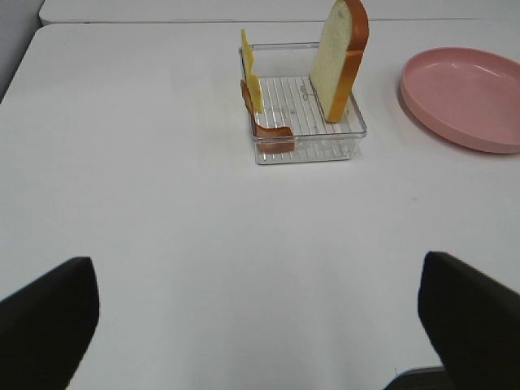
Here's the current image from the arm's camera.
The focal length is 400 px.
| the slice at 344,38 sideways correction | right: 4.1 inches |
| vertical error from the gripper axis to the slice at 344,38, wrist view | up: 2.2 inches |
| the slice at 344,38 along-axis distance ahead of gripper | 15.4 inches |
